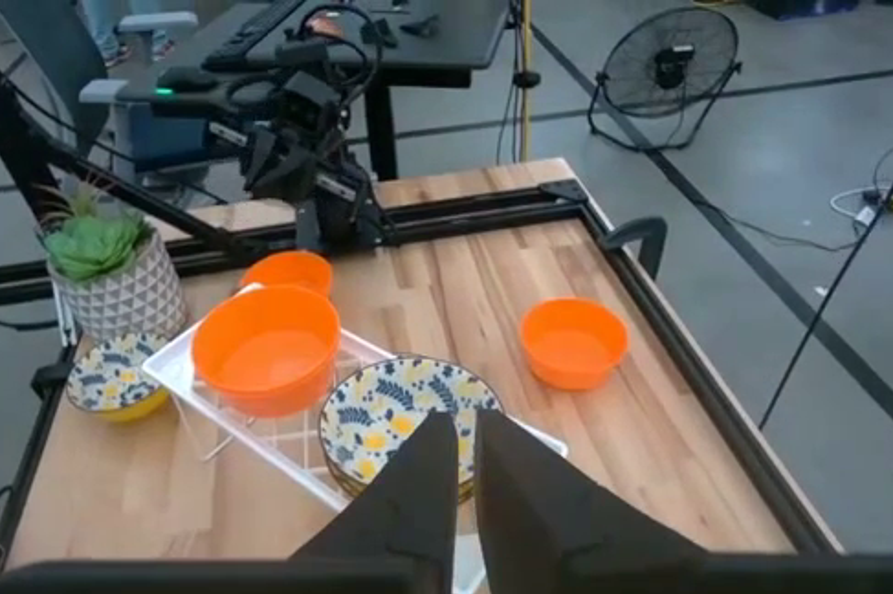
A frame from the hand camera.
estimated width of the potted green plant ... 12.7 cm
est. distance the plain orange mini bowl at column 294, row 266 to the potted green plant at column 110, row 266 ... 22.5 cm
